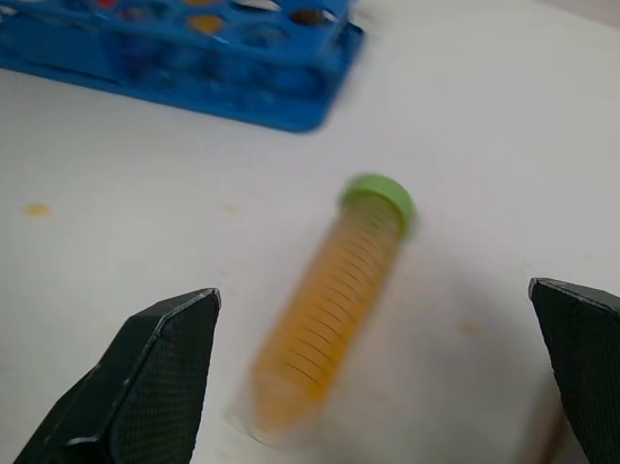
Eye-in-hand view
From the image, estimate how long the yellow tube really is.
About 4.5 inches
check: width of the yellow tube < 0.6 inches? Yes or no?
No
